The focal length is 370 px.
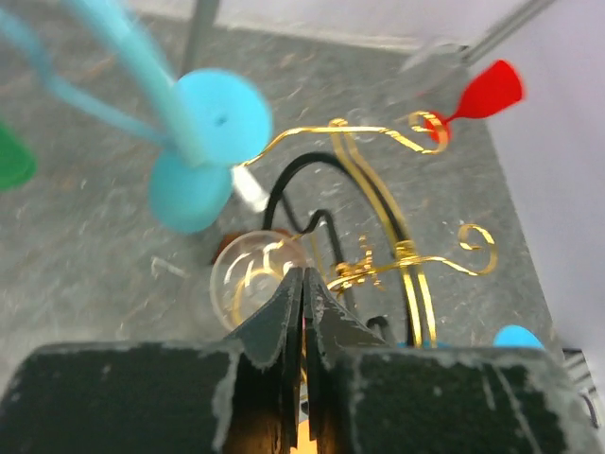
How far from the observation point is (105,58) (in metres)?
0.497

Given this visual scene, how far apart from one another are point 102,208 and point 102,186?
1.11 inches

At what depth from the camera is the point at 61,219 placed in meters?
0.425

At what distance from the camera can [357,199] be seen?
0.625 m

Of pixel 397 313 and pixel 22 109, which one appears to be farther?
pixel 397 313

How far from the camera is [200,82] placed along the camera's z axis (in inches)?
10.16

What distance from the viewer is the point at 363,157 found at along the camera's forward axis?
655 mm

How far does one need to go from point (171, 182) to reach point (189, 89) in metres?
0.104

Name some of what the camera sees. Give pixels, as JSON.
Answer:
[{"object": "clear glass", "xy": [248, 279]}]

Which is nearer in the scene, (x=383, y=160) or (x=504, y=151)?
(x=383, y=160)

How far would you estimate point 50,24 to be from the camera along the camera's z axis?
1.564 ft

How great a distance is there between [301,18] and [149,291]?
1.660ft

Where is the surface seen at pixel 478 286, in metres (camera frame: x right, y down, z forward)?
(0.325, 0.114, 0.700)

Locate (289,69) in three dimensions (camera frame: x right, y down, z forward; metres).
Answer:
(-0.032, -0.270, 0.634)

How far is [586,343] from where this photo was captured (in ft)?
2.528

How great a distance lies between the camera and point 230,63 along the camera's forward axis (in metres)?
0.583

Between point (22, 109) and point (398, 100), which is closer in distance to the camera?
point (22, 109)

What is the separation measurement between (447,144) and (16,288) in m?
0.750
